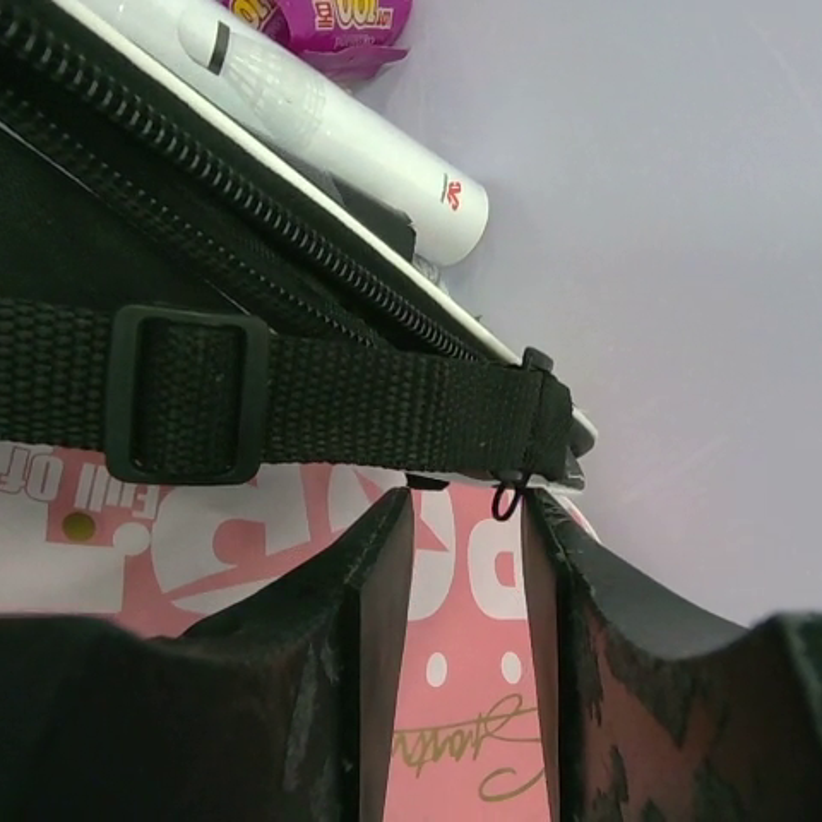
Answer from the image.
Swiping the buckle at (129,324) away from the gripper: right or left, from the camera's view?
left
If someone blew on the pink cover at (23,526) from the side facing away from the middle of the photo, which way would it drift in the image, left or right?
right
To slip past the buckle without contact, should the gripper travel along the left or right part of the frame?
right
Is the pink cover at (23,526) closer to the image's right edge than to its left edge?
no
